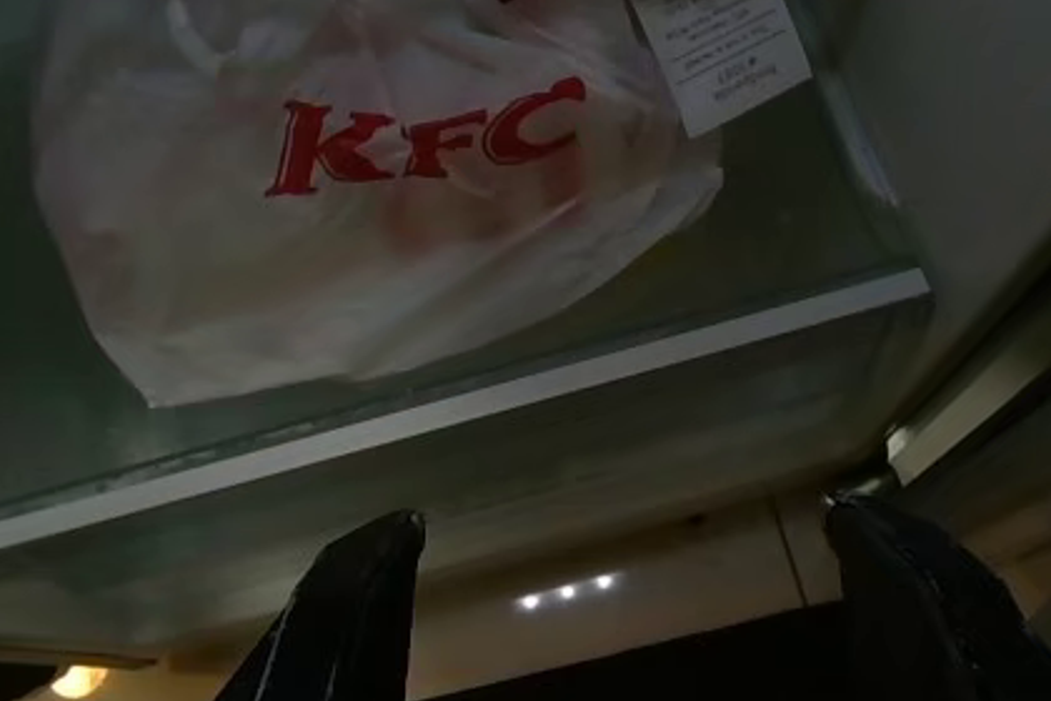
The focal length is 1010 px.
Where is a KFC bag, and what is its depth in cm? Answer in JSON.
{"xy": [321, 161], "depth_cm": 32.0}
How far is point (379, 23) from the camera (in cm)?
31.6
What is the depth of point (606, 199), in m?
0.36
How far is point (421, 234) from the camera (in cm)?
35.2
